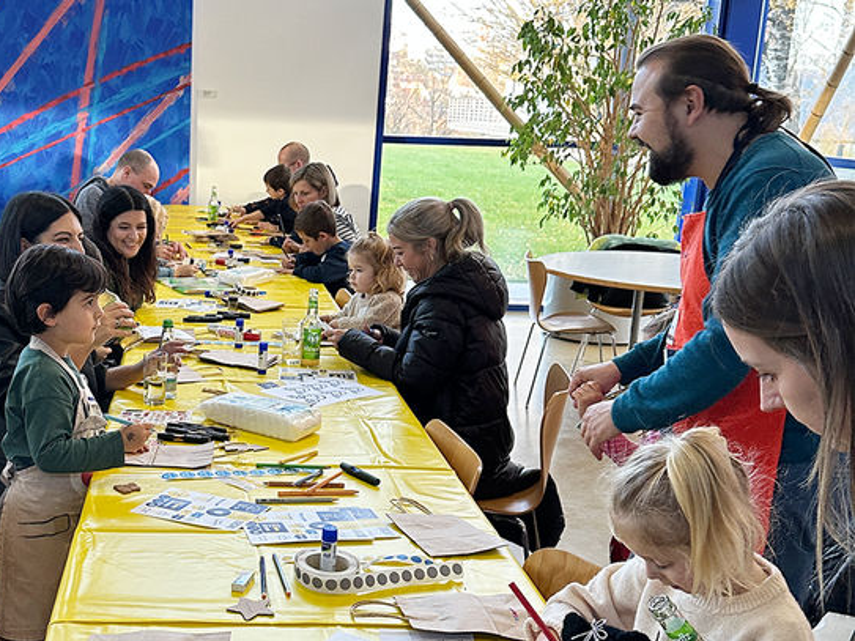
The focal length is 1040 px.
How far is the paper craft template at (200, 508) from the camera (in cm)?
248.2
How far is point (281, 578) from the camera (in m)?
2.16
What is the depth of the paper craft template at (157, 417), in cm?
317.8
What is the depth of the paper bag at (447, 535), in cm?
240.4
